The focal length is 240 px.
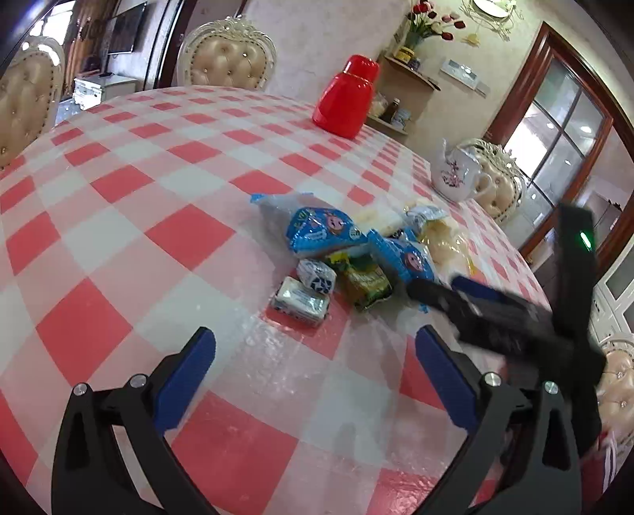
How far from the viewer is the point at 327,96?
1.684 ft

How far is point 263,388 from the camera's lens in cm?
12.0

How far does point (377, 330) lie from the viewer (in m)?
0.181

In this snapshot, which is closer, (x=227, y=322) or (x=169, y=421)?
(x=169, y=421)

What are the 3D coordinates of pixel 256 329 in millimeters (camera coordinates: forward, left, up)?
(144, 37, -43)

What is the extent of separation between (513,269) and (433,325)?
18.80 inches

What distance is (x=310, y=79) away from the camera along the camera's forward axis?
3.564 feet

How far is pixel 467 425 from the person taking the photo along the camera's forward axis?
2.22 inches

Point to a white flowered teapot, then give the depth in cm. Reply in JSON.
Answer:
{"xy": [456, 174], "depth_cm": 52.5}

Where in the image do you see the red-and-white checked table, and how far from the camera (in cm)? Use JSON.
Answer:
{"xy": [119, 222], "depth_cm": 14.8}

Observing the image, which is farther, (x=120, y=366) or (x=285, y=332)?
(x=285, y=332)

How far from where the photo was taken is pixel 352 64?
1.521 ft

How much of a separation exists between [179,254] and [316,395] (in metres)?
0.132

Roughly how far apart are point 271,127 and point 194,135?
186 mm

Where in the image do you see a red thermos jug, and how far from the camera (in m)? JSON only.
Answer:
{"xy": [347, 103], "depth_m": 0.513}

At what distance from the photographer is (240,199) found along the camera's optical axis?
0.227 metres

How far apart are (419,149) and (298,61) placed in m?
0.909

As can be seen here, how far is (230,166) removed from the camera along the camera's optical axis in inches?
10.46

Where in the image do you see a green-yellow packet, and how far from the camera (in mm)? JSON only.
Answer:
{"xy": [367, 283], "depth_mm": 182}

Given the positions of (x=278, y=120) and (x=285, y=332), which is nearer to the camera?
(x=285, y=332)

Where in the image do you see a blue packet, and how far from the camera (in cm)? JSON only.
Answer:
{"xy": [323, 234], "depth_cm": 18.0}

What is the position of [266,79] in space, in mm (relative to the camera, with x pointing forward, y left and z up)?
(1042, 268, 985)
